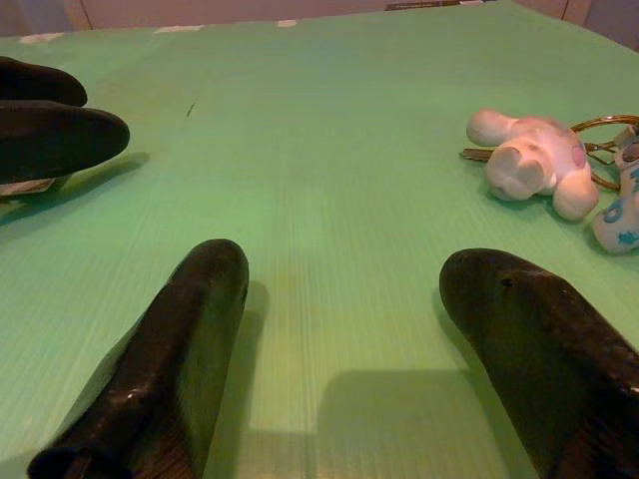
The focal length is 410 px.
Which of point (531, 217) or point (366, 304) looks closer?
point (366, 304)

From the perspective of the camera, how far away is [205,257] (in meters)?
0.087

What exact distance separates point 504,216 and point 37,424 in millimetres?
149

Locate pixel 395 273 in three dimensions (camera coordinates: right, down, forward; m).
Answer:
(0.025, 0.012, 0.123)

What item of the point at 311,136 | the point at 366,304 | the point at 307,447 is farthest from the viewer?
the point at 311,136

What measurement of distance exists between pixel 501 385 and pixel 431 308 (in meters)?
0.032

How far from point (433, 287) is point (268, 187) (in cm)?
8.2

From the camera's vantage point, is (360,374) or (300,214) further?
(300,214)

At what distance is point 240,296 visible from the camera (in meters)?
0.095

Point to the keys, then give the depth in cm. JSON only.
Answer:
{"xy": [543, 165], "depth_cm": 13.3}

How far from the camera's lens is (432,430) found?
0.086m

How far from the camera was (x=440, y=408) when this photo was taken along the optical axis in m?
0.090

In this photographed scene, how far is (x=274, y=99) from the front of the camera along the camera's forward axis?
0.246 meters

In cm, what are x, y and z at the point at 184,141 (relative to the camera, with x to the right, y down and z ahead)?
(-6.6, -4.8, 20.8)

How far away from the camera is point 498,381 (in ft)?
0.272

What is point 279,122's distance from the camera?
220 mm

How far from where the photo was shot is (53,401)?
9.7 cm

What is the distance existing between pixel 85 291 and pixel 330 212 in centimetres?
8.5
